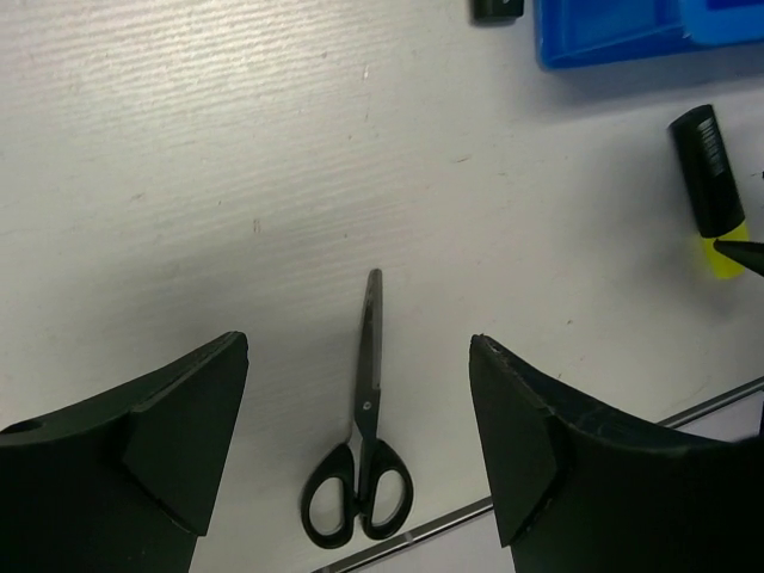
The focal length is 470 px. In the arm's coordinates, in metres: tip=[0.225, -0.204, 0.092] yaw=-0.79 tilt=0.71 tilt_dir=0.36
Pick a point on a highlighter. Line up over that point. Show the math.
Highlighter: pixel (709, 179)
Where the gripper would land: (307, 286)
Offset right in the picture ≈ 0.226 m
Offset up in the picture ≈ 0.049 m
Picture right, in the arm's axes = (cos(yaw), sin(yaw)) = (cos(-0.79), sin(-0.79)) = (0.704, -0.710)
Picture up, in the arm's axes = (-sin(yaw), cos(yaw)) = (0.710, 0.704)
Move = offset right × picture right + offset up × picture up = 0.226 × (0.704, -0.710) + 0.049 × (0.710, 0.704) = (0.194, -0.126) m
New position = tip + move = (0.225, -0.204) + (0.194, -0.126) = (0.419, -0.330) m
Distance to move = √(0.194² + (-0.126)²) = 0.231 m
Lined up before the move (within 0.02 m)? 0.231 ≥ 0.02, so no
